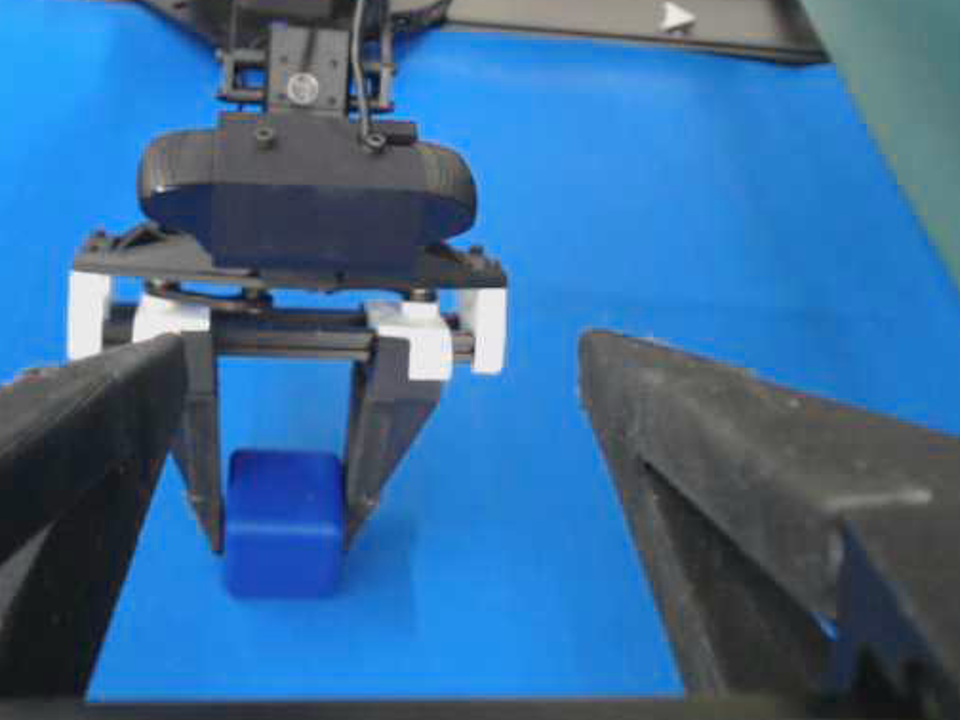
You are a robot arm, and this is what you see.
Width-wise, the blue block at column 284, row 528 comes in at 40 mm.
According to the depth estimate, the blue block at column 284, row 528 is 418 mm from the camera.
